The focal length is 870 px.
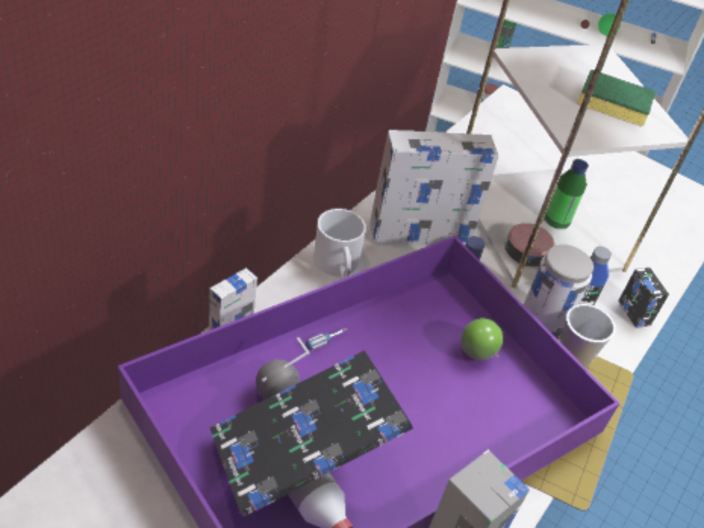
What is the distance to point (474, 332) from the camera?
1.348 m

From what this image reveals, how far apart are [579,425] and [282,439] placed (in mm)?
425

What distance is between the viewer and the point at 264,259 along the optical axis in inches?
71.15

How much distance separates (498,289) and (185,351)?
20.16 inches

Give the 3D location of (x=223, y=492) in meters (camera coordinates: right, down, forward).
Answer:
(-0.172, 0.306, 1.161)

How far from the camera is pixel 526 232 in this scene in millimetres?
1564

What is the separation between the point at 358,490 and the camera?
1188 millimetres

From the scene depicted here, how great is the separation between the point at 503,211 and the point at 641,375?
113.4 cm

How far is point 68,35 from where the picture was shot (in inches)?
41.98

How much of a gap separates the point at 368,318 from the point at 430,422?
0.714 feet

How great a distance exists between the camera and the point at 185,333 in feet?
5.523

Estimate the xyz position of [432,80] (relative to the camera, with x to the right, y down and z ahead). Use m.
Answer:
(0.190, -0.429, 2.077)

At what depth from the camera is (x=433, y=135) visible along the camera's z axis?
4.777 ft

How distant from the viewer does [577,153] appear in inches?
52.43

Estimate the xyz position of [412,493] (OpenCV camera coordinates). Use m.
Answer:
(0.084, 0.320, 1.196)

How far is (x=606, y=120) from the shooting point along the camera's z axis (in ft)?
4.592

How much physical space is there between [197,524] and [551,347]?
0.598 m
